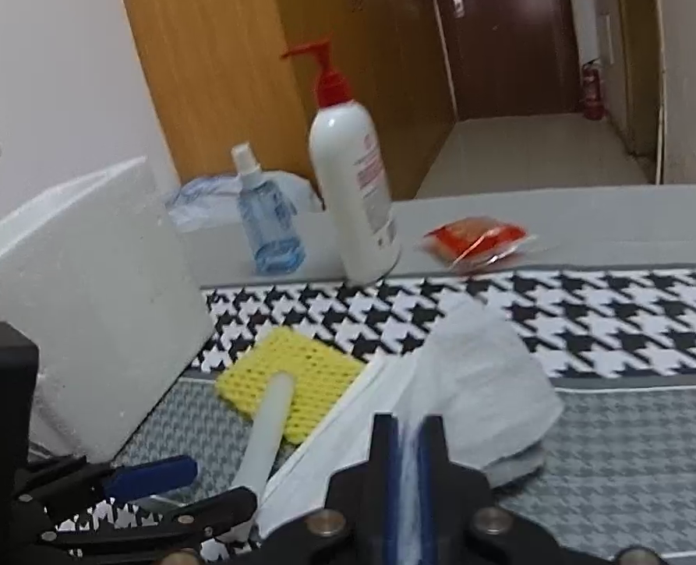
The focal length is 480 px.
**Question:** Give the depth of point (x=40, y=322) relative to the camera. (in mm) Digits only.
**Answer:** 250

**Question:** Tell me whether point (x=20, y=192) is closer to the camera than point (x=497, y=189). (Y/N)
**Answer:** Y

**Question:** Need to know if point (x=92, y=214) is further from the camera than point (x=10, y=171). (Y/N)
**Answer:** N

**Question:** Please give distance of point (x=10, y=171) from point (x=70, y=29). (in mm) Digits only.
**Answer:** 508

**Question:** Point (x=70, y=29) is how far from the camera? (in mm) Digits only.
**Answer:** 1182

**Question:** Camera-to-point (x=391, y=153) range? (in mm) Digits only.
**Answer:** 2179

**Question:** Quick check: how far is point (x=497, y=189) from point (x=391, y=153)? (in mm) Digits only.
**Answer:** 607

